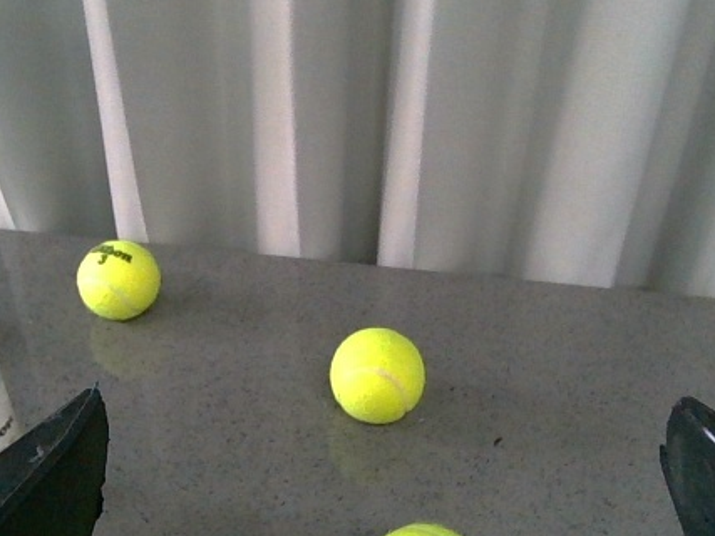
With pixel x increasing to the right, is the image centre's x minus the lettered ball at (116, 272)'s x-coordinate negative or positive?
Answer: Positive.
To slide the lettered ball at (116, 272) to the horizontal centre of the photo, which way should it move, left or right?
Answer: Right.
